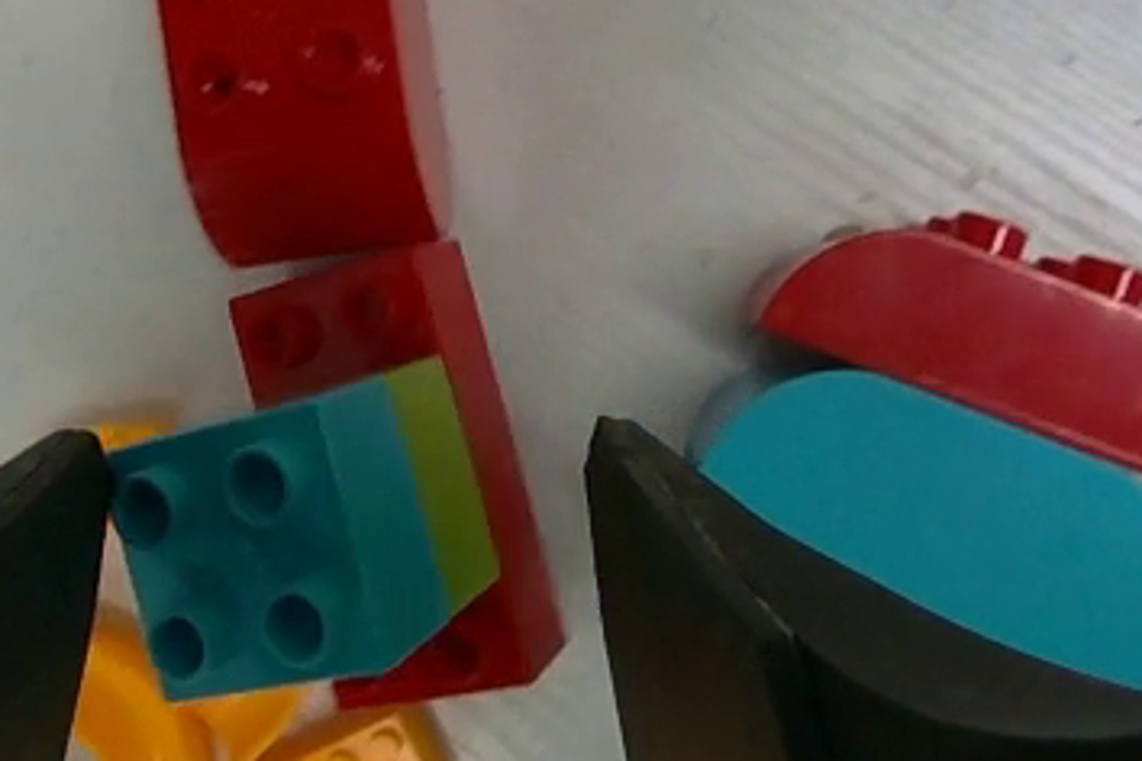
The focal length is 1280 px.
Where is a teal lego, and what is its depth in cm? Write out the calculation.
Position in the image: (279, 546)
Endpoints: (137, 589), (420, 513)
Size in pixels = √((420 − 137)² + (589 − 513)²) = 293 px
Real size ≈ 3.3 cm
Distance = focal length × real size ÷ size in pixels = 1280 × 3.3 ÷ 293 = 14.4 cm
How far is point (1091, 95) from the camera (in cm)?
18.4
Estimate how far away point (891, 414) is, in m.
0.16
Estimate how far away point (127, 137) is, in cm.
21.1
